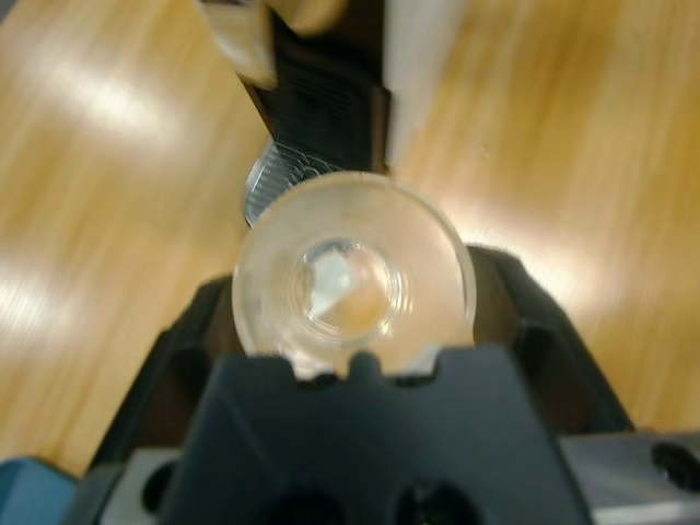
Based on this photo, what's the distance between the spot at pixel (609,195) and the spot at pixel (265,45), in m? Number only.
0.28
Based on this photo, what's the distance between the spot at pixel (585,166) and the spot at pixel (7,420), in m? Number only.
0.51
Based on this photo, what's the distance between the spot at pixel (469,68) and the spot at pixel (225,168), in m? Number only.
0.23
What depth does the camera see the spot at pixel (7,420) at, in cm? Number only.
24
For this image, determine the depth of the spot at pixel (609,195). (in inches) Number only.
10
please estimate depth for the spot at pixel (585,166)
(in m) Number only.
0.27
